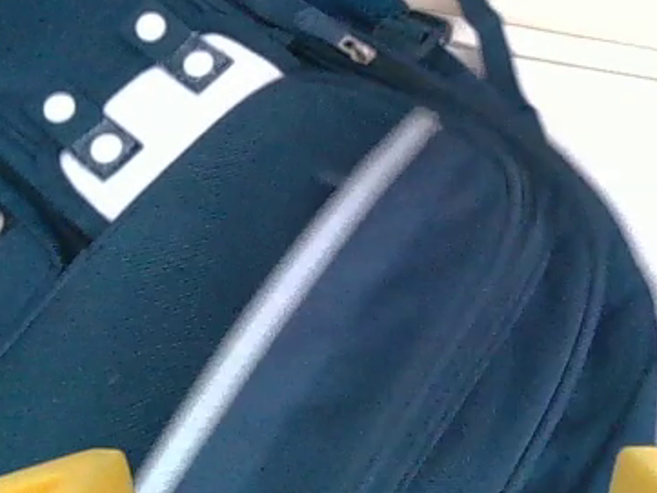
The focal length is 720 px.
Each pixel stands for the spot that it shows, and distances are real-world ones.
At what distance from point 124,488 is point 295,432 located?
16.1 centimetres

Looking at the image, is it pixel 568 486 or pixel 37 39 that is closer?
pixel 568 486

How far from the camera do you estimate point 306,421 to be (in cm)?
25.3

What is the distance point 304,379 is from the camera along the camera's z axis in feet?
0.844

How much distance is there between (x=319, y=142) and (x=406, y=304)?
8.6 cm

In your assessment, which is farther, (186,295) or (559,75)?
(559,75)

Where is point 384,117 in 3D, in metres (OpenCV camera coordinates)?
(0.025, -0.057, 0.315)

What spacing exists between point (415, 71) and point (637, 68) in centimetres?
16.9

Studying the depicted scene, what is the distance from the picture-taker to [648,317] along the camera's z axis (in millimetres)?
295

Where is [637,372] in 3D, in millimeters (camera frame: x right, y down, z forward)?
(125, 51, 285)

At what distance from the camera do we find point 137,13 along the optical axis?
35.9 cm

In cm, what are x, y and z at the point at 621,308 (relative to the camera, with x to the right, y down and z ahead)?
(12.4, 2.6, 29.7)

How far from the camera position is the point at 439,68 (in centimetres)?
37.1

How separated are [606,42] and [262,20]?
220mm

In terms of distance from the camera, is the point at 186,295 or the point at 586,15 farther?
the point at 586,15

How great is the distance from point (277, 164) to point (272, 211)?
22 mm

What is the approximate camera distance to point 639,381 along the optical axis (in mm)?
283

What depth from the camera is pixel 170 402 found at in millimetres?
279

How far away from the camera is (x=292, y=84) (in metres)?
0.326

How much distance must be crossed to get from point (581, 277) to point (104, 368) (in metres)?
0.195

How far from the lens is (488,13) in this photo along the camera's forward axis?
1.323 feet
